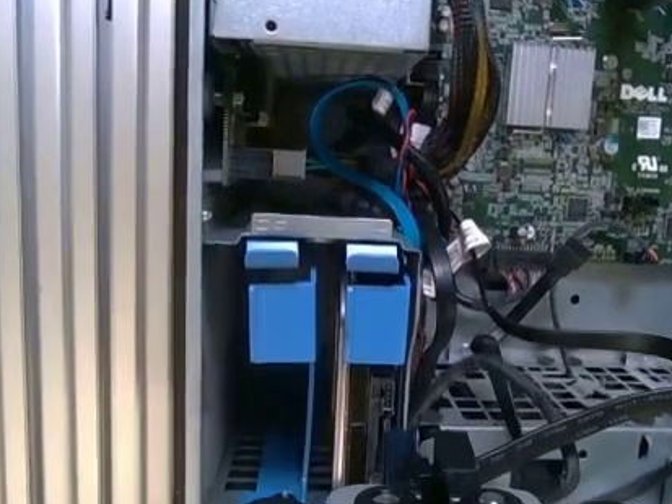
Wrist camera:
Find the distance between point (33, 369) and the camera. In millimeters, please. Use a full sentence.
Point (33, 369) lies at roughly 362 millimeters from the camera.

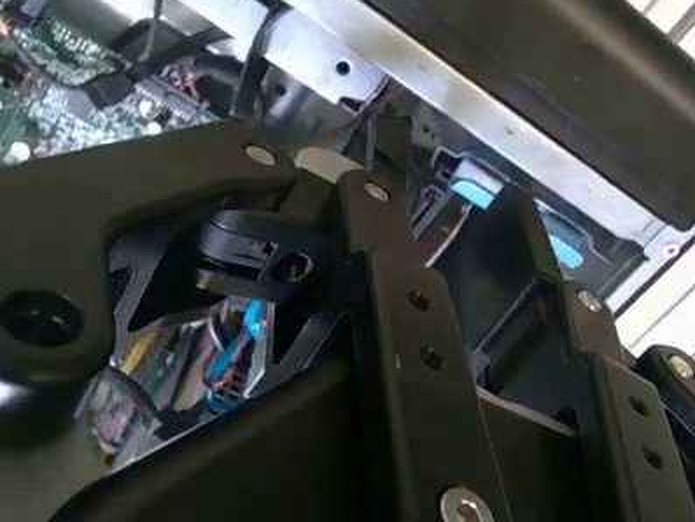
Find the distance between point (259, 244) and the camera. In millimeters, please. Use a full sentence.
Point (259, 244) lies at roughly 105 millimeters from the camera.

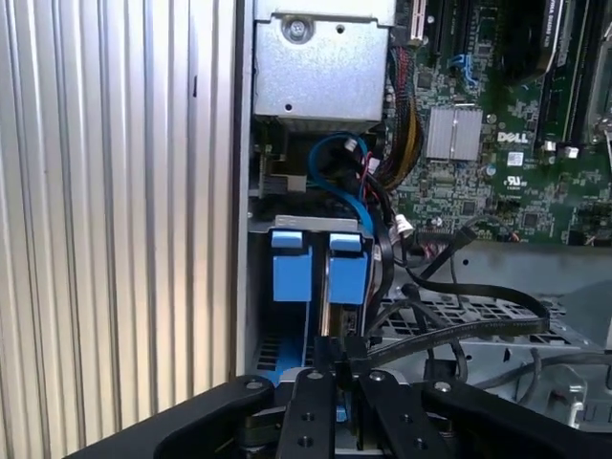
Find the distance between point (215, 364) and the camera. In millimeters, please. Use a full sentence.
Point (215, 364) lies at roughly 385 millimeters from the camera.

